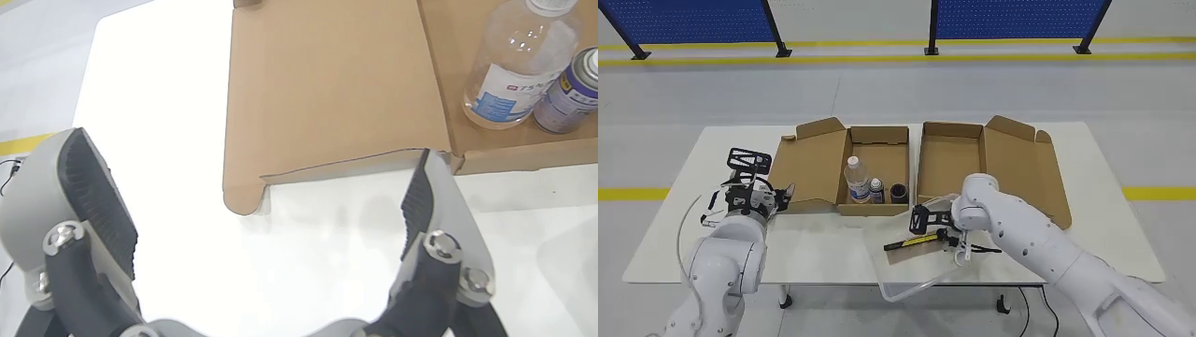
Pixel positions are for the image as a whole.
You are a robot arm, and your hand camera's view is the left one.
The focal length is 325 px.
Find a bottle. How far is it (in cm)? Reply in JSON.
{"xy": [518, 59], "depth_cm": 23.6}
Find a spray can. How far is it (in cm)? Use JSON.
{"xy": [575, 88], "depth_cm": 25.3}
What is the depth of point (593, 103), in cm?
25.3
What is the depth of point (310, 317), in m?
0.341
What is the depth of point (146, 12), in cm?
63.6
